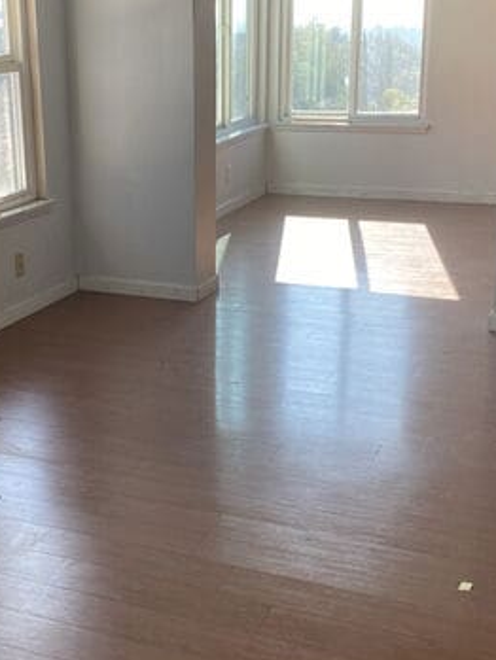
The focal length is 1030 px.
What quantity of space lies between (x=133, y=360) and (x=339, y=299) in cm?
145

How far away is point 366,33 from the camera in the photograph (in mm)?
8333

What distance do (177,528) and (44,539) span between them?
0.40 m

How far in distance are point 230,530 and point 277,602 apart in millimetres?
416

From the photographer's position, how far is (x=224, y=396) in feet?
13.8

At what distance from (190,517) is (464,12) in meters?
5.97

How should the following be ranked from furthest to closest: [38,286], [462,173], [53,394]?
[462,173], [38,286], [53,394]

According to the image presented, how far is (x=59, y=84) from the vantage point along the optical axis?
5.39 meters

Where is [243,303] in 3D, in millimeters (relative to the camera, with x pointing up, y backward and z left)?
(141, -5544, 29)

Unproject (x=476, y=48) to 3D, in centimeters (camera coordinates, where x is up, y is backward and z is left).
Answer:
(214, -808, -172)

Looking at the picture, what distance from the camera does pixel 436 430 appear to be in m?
3.90

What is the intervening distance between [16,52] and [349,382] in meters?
2.39

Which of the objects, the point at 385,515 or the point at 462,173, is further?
the point at 462,173

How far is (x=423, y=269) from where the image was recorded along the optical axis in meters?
6.31

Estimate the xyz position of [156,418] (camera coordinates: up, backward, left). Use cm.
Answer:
(-35, -395, 36)

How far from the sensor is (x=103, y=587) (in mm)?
2762

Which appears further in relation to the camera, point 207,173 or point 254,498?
point 207,173

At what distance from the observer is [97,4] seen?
5320 millimetres

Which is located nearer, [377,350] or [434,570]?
[434,570]

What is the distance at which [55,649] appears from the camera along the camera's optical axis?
2.47 m

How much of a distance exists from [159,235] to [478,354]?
5.97 feet

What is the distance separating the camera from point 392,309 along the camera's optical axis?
5456mm

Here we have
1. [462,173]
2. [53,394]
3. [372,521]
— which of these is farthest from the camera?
[462,173]
